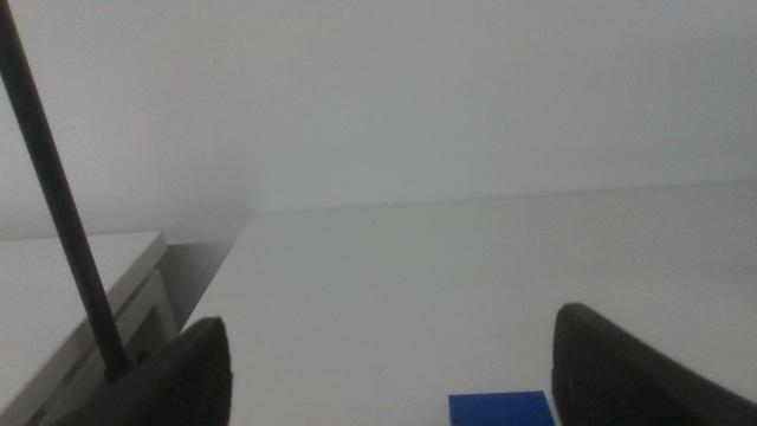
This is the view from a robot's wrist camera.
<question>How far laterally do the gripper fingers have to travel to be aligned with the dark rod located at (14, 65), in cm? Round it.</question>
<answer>Something like 25 centimetres left.</answer>
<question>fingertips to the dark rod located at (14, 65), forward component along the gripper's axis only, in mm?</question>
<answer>Roughly 272 millimetres.</answer>
